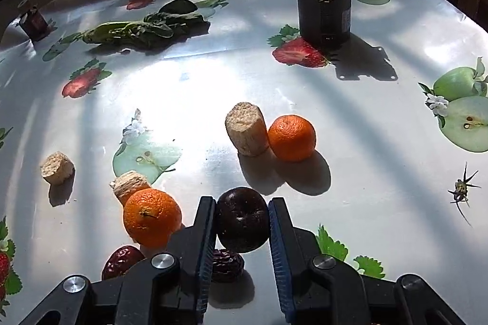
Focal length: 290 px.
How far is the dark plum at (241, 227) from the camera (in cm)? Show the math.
Physical span ≈ 2.8 cm
Edge pixels: (239, 186), (243, 253)
Span in the image = sqrt((243 - 239)^2 + (253 - 186)^2) = 67 px
Distance from the camera = focal length * physical span / span in the image = 290 * 2.8 / 67 = 12.1 cm
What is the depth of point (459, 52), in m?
0.221
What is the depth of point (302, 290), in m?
0.070
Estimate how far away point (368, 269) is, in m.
0.136
